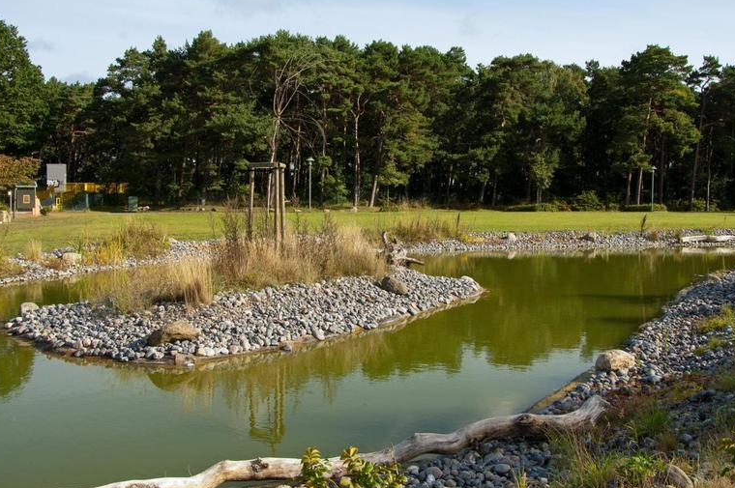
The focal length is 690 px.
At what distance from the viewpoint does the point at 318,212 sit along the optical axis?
3276cm

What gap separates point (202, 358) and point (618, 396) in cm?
493

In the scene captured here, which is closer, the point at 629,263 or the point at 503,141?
the point at 629,263

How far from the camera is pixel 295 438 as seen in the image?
623 centimetres

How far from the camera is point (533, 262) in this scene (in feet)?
65.6

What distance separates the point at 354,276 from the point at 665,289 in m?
6.89

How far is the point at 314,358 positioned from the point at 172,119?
101 feet

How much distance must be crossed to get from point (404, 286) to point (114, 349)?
5589mm

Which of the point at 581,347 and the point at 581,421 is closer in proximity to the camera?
the point at 581,421

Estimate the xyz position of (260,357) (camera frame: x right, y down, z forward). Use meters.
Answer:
(-1.37, 1.45, 8.90)

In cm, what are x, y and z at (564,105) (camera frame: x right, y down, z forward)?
(1223, -860, 4265)

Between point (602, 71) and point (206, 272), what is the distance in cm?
4126

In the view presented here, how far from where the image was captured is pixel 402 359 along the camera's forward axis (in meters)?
9.10

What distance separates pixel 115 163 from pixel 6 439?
36.4m

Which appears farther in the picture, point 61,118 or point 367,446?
point 61,118

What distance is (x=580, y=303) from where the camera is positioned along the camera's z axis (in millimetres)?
13198

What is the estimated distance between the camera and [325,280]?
1229 cm

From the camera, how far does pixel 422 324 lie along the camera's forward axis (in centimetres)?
1121

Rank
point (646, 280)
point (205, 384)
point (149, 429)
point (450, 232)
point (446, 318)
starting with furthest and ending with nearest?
point (450, 232) > point (646, 280) > point (446, 318) > point (205, 384) > point (149, 429)

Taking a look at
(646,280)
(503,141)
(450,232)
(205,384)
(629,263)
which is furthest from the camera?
(503,141)

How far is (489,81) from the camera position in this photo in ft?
134

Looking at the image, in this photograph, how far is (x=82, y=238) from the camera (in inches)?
710

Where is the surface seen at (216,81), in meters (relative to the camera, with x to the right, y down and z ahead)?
(-7.84, -8.42, 35.75)
